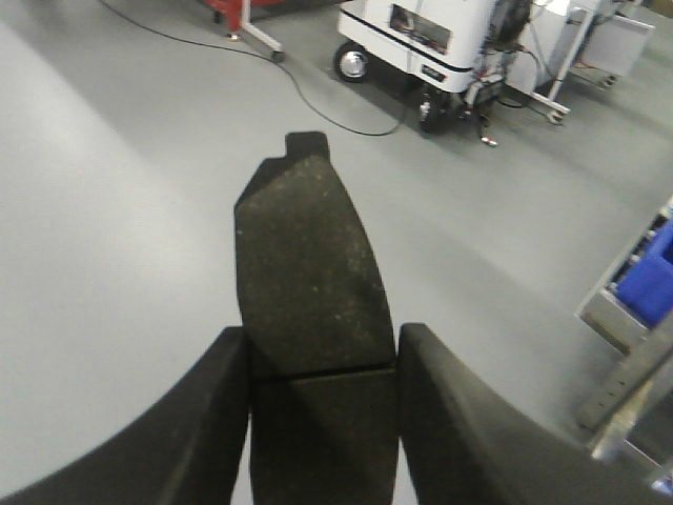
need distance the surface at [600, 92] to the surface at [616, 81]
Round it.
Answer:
Approximately 21 cm
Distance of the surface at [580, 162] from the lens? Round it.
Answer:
Approximately 234 cm
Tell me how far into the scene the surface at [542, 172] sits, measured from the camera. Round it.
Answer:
Approximately 224 cm
